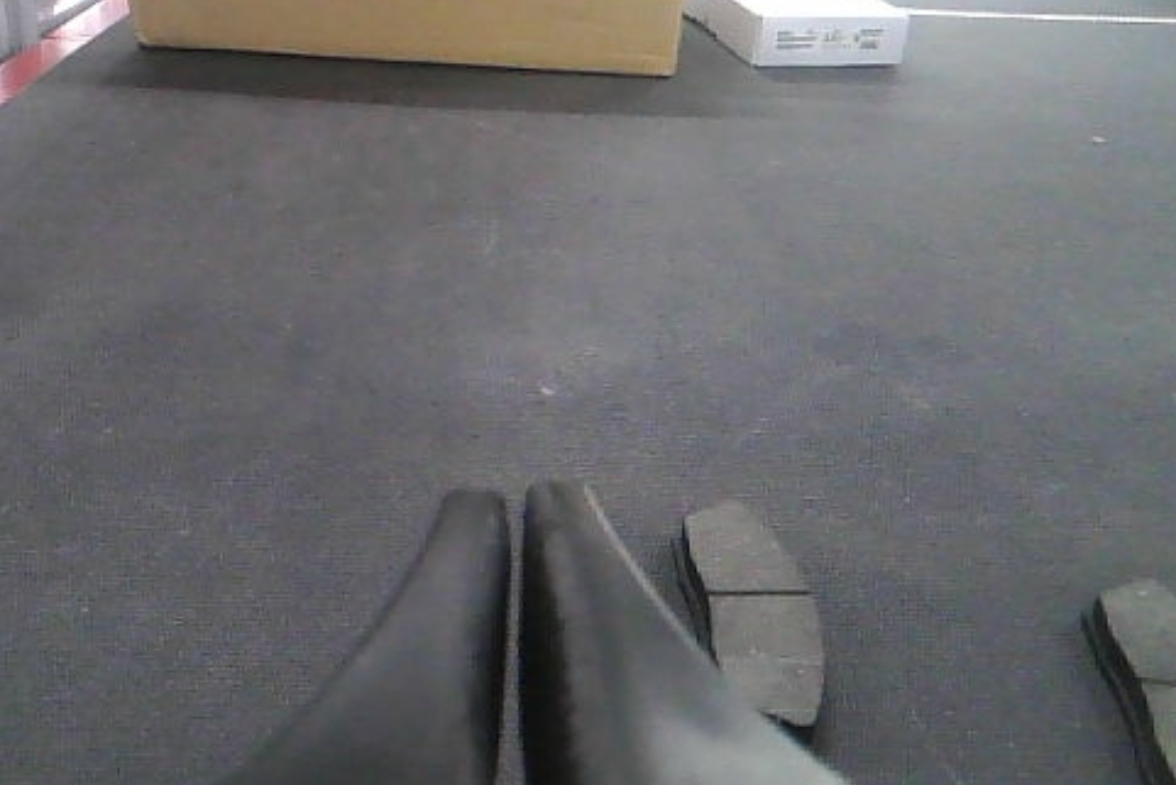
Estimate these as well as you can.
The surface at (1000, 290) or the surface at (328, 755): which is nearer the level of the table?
surface at (1000, 290)
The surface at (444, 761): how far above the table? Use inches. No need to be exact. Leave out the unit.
8
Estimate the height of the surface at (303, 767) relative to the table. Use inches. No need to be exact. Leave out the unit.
8
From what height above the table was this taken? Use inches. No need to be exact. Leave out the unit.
10
